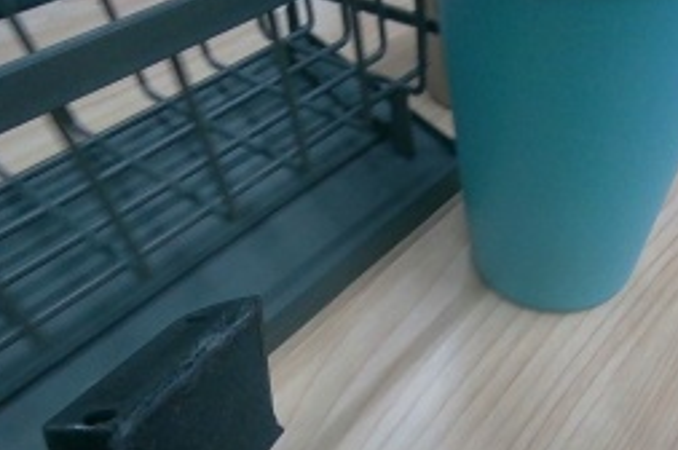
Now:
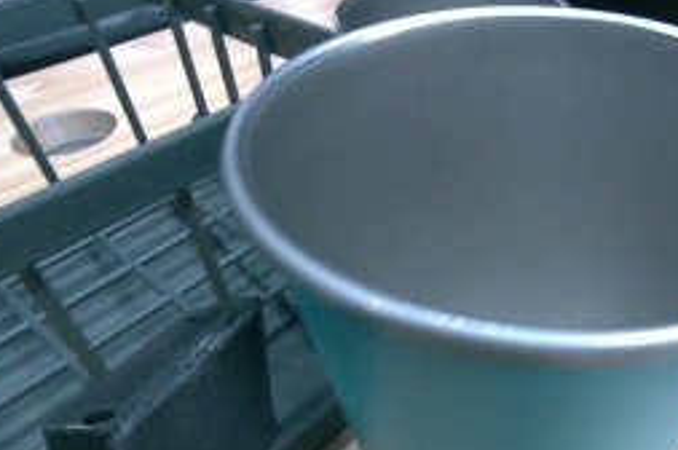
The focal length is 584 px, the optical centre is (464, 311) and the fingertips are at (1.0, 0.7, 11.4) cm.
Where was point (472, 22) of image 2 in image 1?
out of view
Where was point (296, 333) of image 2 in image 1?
[385, 146]
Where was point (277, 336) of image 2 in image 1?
[365, 151]
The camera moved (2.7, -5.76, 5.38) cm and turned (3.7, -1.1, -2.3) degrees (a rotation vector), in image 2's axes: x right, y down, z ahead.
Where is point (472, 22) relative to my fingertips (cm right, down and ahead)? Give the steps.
Same point in image 1: out of view, so can't triangulate
Depth by eye ≈ 10.1 cm
Right of the camera = (x - centre x) × depth / focal length = (472 - 464) × 10.1 / 584 = 0.1 cm
Down from the camera = (y - centre y) × depth / focal length = (22 - 311) × 10.1 / 584 = -5.0 cm
Offset = (right, down, depth) - fingertips = (0.1, -5.0, 10.1) - (1.0, 0.7, 11.4) = (-0.9, -5.7, -1.3) cm
Between the fingers? no
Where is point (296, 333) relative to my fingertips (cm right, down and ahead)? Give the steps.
Same point in image 1: (385, 146)
Lens distortion: small
Corrected for the turn = (385, 146) rotated by (-3.7, 1.1, 2.3) degrees = (403, 184)
Parallax in y = 184 - 333 = -149 px
Pixels from centre = 184 - 311 = -127 px
Depth = (focal length × move down - pixels from centre × move ahead) / parallax = (584 × (-5.76) - (-127) × 5.38) / (-149) = (-3363.84 - (-683.26)) / (-149) = -2680.58 / (-149) = 18.0 cm
Right of the camera = (x - centre x) × depth / focal length = (296 - 464) × 18.0 / 584 = -5.2 cm
Down from the camera = (y - centre y) × depth / focal length = (333 - 311) × 18.0 / 584 = 0.7 cm
Offset = (right, down, depth) - fingertips = (-5.2, 0.7, 18.0) - (1.0, 0.7, 11.4) = (-6.2, 0.0, 6.6) cm
Between the fingers? no
